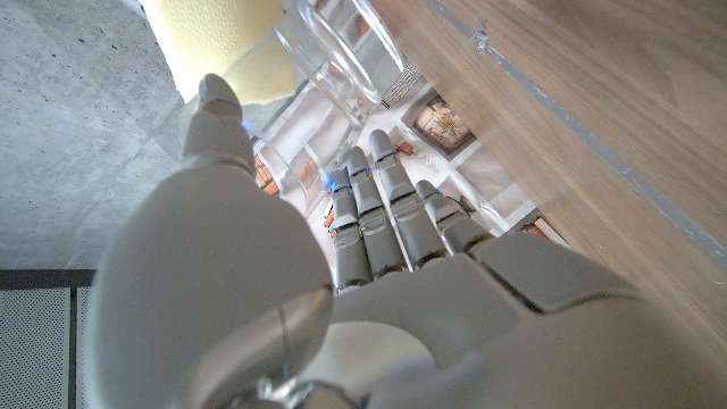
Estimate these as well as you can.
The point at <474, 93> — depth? Estimated at 39.7 centimeters.
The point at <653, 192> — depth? Estimated at 19.7 centimeters.
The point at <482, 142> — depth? Estimated at 51.2 centimeters.
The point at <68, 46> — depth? Estimated at 59.5 centimeters.
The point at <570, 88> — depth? Estimated at 20.7 centimeters.
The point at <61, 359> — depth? Estimated at 94.7 centimeters.
